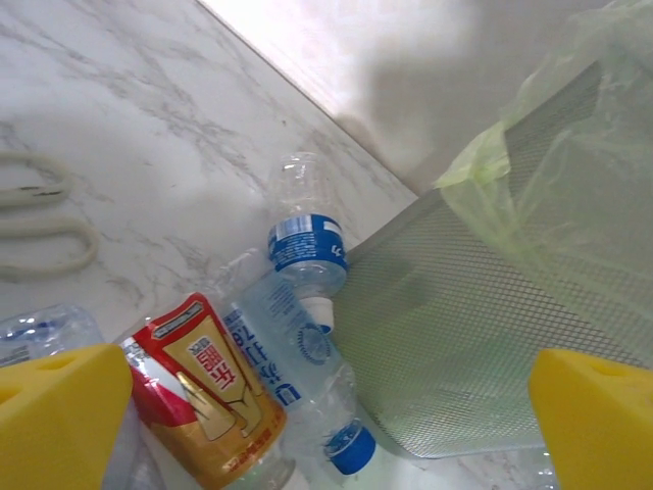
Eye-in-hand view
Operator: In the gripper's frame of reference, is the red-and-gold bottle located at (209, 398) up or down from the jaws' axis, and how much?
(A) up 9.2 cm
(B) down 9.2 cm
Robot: B
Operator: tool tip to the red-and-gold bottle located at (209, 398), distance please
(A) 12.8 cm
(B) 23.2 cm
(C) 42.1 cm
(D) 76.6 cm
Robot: A
